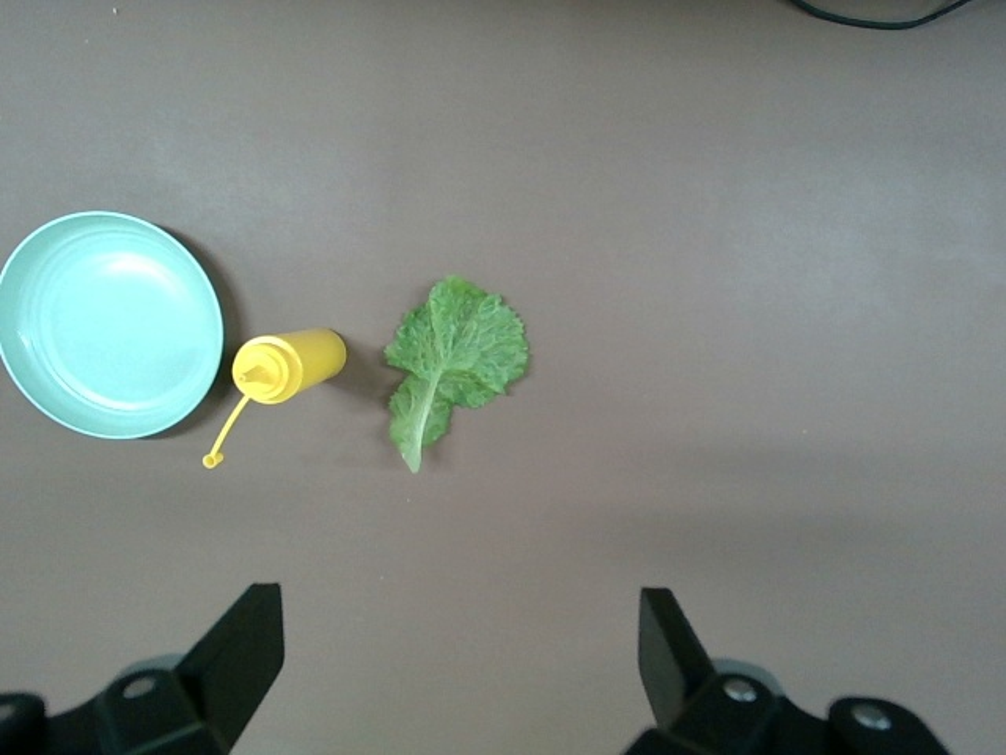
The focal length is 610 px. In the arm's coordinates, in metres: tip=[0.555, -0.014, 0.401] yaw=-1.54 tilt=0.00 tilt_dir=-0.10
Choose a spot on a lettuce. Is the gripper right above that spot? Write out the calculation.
Lettuce: pixel (459, 346)
Where the gripper would land: (490, 397)
Error right in the image ~ -0.027 m
Error up in the image ~ 0.048 m
Image right, in the arm's axes = (cos(yaw), sin(yaw)) = (cos(-1.54), sin(-1.54)) = (0.031, -1.000)
Image up, in the arm's axes = (-sin(yaw), cos(yaw)) = (1.000, 0.031)
Move = error right * image right + error up * image up = -0.027 * (0.031, -1.000) + 0.048 * (1.000, 0.031) = (0.047, 0.028) m
Goal = tip + move = (0.555, -0.014) + (0.047, 0.028) = (0.602, 0.014) m
Distance to move = sqrt(0.047**2 + 0.028**2) = 0.055 m
Lined up (within 0.02 m)? 0.055 >= 0.02, so no
